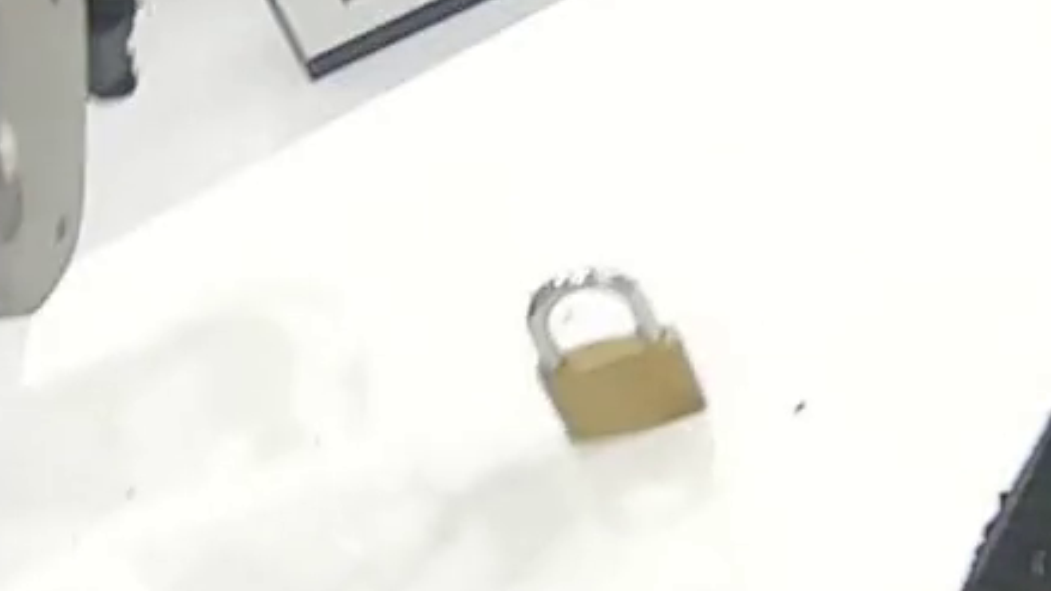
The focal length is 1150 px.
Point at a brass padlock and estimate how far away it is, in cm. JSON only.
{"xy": [621, 360], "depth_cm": 34.4}
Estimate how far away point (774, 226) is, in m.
0.389
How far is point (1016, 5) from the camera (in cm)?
40.5
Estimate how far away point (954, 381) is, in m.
0.314
